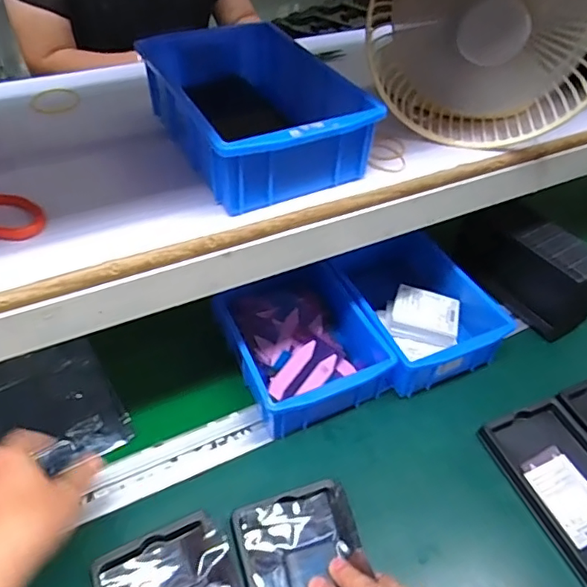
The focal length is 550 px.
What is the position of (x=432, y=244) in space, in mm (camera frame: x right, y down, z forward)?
(163, -58, 631)

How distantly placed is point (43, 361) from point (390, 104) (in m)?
0.425

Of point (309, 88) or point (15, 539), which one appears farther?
point (309, 88)

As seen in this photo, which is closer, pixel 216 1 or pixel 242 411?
pixel 242 411

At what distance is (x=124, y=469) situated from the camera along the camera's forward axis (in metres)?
0.505

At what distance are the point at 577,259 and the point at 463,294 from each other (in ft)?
0.402

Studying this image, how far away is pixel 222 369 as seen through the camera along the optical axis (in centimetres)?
58.1

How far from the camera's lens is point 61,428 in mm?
513

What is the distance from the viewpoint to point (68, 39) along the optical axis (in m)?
0.888

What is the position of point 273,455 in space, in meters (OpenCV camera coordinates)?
(-0.018, 0.150, 0.523)

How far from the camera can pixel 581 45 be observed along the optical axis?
424 mm

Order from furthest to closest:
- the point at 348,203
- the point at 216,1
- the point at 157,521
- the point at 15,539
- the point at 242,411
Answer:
1. the point at 216,1
2. the point at 242,411
3. the point at 157,521
4. the point at 348,203
5. the point at 15,539

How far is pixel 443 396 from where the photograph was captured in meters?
0.571

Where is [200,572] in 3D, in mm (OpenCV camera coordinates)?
(-70, 211, 436)

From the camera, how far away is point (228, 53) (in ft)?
1.609

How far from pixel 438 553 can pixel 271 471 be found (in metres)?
0.155

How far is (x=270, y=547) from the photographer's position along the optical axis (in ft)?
1.487

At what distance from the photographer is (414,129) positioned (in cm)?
47.6

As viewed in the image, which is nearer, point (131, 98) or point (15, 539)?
point (15, 539)

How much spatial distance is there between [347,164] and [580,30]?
22.2cm

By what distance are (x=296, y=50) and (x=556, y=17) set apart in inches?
8.59

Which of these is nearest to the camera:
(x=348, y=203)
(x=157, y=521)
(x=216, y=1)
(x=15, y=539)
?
(x=15, y=539)

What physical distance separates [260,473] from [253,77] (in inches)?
14.62
